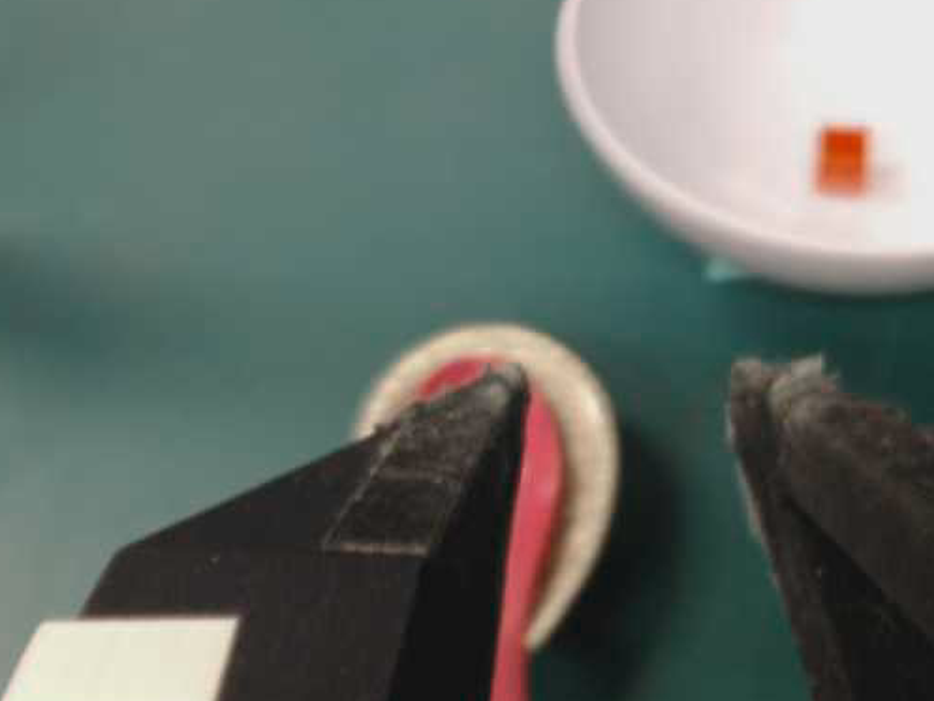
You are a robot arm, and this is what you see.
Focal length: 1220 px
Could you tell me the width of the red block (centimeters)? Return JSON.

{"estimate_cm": 1.3}

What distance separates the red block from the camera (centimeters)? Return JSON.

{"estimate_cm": 34.1}

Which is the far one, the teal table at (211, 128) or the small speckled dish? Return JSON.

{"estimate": "teal table"}

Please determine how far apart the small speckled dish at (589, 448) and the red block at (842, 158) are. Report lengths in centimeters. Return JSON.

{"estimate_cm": 11.6}

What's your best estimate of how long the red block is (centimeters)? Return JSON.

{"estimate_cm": 1.9}

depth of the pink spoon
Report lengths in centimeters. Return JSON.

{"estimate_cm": 29.1}

